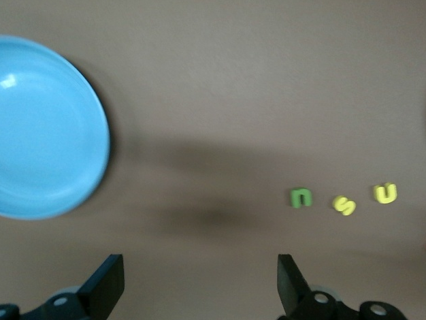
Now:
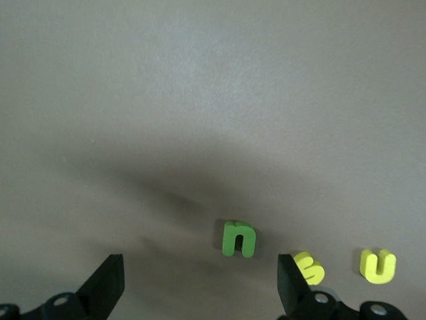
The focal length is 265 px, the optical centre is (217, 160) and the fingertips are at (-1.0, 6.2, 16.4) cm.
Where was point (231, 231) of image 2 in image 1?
[295, 194]
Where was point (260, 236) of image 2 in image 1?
[314, 193]
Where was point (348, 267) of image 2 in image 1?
[368, 197]
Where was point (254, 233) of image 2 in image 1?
[309, 191]
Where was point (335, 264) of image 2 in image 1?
[360, 198]
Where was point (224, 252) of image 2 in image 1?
[293, 206]
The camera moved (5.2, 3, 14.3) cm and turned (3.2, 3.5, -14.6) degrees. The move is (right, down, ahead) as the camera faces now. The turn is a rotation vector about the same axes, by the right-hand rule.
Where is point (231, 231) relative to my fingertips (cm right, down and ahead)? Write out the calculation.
Same point in image 1: (295, 194)
Lens distortion: small
With the camera's turn undone = (295, 194) rotated by (-3.2, -3.5, 14.6) degrees = (266, 225)
Disparity in x = 266 − 231 = 35 px
Pixels from centre = 266 − 217 = 49 px
Depth = (focal length × move right − pixels from centre × move ahead) ÷ disparity = (265 × 5.2 − 49 × 14.3) ÷ 35 = (1378 − 700.7) ÷ 35 = 677.3 ÷ 35 = 19.4 cm
Right of the camera = (x − centre x) × depth ÷ focal length = (231 − 217) × 19.4 ÷ 265 = 1.0 cm
Down from the camera = (y − centre y) × depth ÷ focal length = (231 − 160) × 19.4 ÷ 265 = 5.2 cm
From the fingertips = (right, down, depth) − fingertips = (1.0, 5.2, 19.4) − (-1.0, 6.2, 16.4) = (2.0, -1.0, 3.0) cm
Between the fingers? no
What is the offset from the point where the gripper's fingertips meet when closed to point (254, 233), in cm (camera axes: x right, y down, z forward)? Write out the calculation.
Same point in image 1: (309, 191)
Lens distortion: small
With the camera's turn undone = (309, 191) rotated by (-3.2, -3.5, 14.6) degrees = (280, 225)
Disparity in x = 280 − 254 = 26 px
Pixels from centre = 280 − 217 = 63 px
Depth = (focal length × move right − pixels from centre × move ahead) ÷ disparity = (265 × 5.2 − 63 × 14.3) ÷ 26 = (1378 − 900.9) ÷ 26 = 477.1 ÷ 26 = 18.4 cm
Right of the camera = (x − centre x) × depth ÷ focal length = (254 − 217) × 18.4 ÷ 265 = 2.6 cm
Down from the camera = (y − centre y) × depth ÷ focal length = (233 − 160) × 18.4 ÷ 265 = 5.1 cm
From the fingertips = (right, down, depth) − fingertips = (2.6, 5.1, 18.4) − (-1.0, 6.2, 16.4) = (3.6, -1.1, 2.0) cm
Between the fingers? no
